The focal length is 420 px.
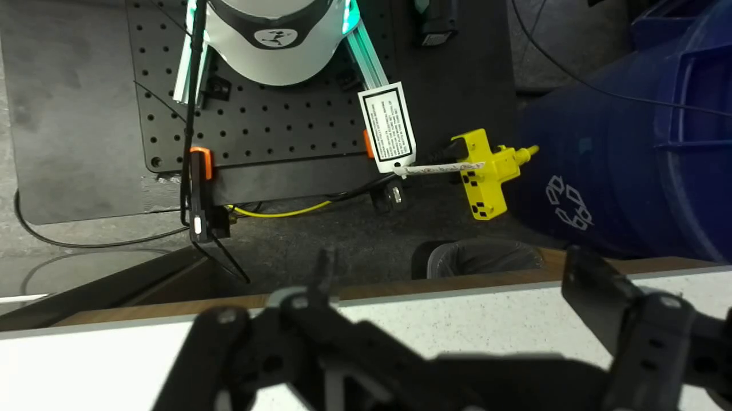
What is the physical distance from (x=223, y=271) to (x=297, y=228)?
0.24 m

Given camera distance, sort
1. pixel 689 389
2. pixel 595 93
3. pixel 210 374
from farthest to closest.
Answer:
pixel 595 93
pixel 689 389
pixel 210 374

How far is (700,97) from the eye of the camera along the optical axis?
61.8 centimetres

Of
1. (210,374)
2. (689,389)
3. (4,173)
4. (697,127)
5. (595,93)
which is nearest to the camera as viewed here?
(210,374)

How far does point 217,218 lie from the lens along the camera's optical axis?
1.685 ft

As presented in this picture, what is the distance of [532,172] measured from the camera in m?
1.11

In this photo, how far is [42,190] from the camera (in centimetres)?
46.7

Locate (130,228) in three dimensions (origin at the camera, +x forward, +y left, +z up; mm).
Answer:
(1173, 663, -60)

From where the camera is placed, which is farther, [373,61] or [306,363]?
[373,61]

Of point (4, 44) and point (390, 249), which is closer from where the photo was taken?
point (4, 44)

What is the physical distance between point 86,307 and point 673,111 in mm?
846

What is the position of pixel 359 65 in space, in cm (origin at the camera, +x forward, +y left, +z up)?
(48.2, 1.0, 16.2)

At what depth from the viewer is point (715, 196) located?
60.3cm

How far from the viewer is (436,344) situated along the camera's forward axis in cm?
40.2

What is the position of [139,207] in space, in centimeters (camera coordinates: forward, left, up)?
(48.2, 26.3, -0.1)

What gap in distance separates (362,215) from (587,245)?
0.61m

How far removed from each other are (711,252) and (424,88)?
0.50 m

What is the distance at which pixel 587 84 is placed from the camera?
0.86 meters

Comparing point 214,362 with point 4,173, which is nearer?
point 214,362

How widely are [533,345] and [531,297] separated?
0.05 meters

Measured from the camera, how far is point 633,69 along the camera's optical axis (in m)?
0.75

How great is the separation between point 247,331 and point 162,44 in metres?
0.47

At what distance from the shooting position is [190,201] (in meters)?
0.47
